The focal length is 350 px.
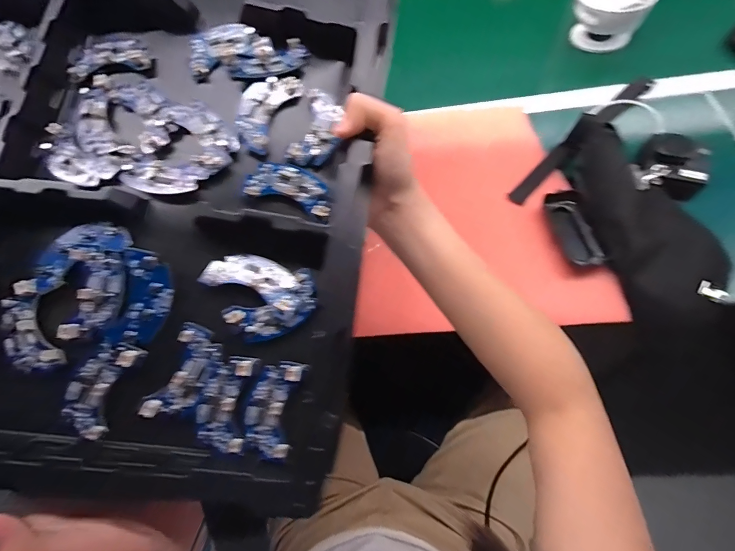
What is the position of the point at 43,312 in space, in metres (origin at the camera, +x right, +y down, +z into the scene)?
(-0.216, 0.024, 0.230)

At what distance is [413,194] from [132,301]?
0.215 m

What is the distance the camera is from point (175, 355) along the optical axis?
24.4 cm

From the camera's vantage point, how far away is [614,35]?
62.6cm

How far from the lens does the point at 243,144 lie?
0.833ft

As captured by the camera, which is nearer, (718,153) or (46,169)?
(46,169)

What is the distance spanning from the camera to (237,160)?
0.260 m

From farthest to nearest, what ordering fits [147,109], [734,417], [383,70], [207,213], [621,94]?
[734,417], [621,94], [383,70], [147,109], [207,213]

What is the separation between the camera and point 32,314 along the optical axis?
0.760 feet

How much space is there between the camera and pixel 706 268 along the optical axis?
392 millimetres

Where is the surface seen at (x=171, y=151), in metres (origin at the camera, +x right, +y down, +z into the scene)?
(-0.145, -0.092, 0.256)

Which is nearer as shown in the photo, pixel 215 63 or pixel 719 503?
pixel 215 63

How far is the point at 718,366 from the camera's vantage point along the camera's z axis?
39.30 inches

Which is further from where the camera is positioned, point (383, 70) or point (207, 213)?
point (383, 70)

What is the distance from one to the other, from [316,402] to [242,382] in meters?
0.052

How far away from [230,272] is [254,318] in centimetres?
3.6

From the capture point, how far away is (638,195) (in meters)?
0.436

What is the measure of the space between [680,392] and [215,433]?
1.382 m

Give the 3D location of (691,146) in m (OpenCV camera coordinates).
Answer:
(0.420, -0.168, 0.447)

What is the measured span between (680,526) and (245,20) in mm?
1602

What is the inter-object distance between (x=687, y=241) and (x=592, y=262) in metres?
0.099

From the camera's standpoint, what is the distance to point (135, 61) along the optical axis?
0.266 m

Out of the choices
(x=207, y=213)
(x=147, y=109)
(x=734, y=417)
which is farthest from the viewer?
(x=734, y=417)
